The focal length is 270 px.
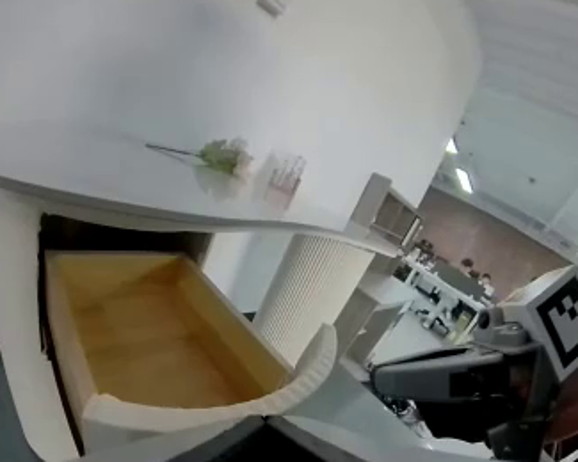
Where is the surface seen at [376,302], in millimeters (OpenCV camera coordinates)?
(499, 394, 1449)

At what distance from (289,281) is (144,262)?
0.590 meters

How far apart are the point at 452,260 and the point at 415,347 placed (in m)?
3.368

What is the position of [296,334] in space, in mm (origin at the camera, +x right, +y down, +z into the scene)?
(31, 384, 941)

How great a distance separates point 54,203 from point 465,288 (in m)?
4.437

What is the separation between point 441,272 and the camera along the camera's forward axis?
149.21 inches

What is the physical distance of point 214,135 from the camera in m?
0.880

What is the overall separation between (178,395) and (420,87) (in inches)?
78.26

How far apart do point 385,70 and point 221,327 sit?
1.484m

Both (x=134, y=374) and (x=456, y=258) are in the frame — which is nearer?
(x=134, y=374)

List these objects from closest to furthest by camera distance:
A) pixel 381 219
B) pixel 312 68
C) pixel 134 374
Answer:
pixel 134 374, pixel 312 68, pixel 381 219

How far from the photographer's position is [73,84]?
21.35 inches

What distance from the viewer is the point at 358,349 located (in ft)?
6.380

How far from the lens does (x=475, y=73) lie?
6.889 feet

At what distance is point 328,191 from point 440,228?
5355 millimetres

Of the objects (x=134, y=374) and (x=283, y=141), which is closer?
(x=134, y=374)

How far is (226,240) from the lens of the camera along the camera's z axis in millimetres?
1129

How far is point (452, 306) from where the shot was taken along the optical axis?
4015 millimetres

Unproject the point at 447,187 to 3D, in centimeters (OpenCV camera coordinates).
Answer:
(346.0, -105.0, 561.4)

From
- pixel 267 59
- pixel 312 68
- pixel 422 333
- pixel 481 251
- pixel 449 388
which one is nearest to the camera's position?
pixel 449 388

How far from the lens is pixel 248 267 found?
4.249ft

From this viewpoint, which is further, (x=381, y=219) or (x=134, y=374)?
(x=381, y=219)

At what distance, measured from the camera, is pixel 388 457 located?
6.0 centimetres
